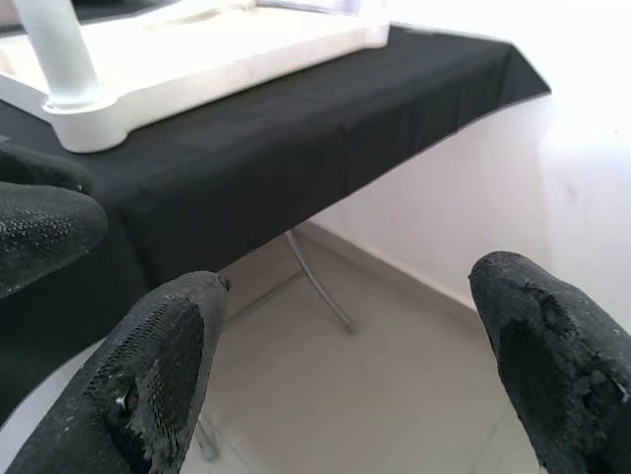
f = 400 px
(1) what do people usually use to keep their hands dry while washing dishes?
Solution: rubber gloves
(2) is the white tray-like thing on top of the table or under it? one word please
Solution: on
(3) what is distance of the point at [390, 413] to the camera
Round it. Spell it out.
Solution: Eighty-four centimetres
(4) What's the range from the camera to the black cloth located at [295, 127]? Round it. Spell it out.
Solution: Forty-one centimetres
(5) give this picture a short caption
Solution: gripper beside a draped table
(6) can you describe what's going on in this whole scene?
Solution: a table covered with a black cloth stands near a plain white wall, with a white frame or tray sitting on top. thin metal legs show underneath, over a pale floor. dark, worn-looking gripper fingers poke in from the edges of the view.
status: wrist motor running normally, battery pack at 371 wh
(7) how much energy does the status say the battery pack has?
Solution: the battery pack is at 371 wh.
